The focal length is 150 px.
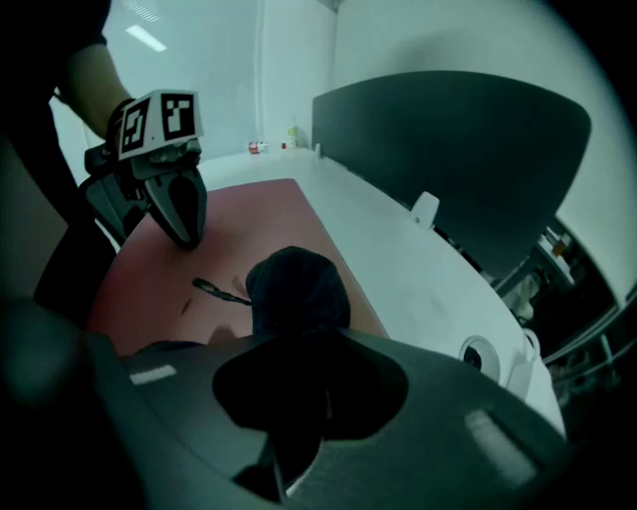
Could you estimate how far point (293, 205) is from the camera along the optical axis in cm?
27.9

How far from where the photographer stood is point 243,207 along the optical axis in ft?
0.873

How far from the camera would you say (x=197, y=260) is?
17.2 centimetres

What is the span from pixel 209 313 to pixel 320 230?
0.604 ft

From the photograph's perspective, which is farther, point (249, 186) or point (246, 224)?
point (249, 186)

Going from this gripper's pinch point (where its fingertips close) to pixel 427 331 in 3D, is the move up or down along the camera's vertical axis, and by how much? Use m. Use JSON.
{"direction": "down", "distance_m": 0.030}

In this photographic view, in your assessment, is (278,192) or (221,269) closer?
(221,269)

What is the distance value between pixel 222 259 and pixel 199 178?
116 millimetres

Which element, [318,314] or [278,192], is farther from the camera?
[278,192]

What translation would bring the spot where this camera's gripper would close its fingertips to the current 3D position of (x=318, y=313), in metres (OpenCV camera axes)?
(0.007, -0.008, 0.001)

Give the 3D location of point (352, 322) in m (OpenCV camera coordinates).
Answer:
(0.033, 0.067, 0.136)

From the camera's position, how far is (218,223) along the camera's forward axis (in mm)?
228

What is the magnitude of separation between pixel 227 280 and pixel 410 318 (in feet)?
0.693

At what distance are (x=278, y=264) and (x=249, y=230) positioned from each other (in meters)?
0.138

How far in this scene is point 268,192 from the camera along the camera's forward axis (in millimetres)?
311

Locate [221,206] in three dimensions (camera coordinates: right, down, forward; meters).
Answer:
(-0.198, -0.095, 0.267)

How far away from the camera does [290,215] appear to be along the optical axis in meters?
0.256

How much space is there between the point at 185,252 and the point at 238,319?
144mm

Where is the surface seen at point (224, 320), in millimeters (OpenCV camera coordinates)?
(-93, 66, 127)

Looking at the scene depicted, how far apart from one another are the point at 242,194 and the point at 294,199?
0.408 feet

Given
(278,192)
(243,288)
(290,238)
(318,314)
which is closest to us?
(318,314)

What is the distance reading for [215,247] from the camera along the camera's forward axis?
0.191m

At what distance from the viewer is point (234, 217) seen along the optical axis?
0.794 ft

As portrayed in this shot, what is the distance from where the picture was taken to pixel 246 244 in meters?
0.200

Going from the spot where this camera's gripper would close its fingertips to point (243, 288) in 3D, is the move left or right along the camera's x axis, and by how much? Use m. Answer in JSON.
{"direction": "left", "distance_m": 0.077}

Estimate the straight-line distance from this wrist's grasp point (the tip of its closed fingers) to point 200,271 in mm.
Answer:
156

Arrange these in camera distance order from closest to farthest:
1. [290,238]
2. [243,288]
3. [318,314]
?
1. [318,314]
2. [243,288]
3. [290,238]
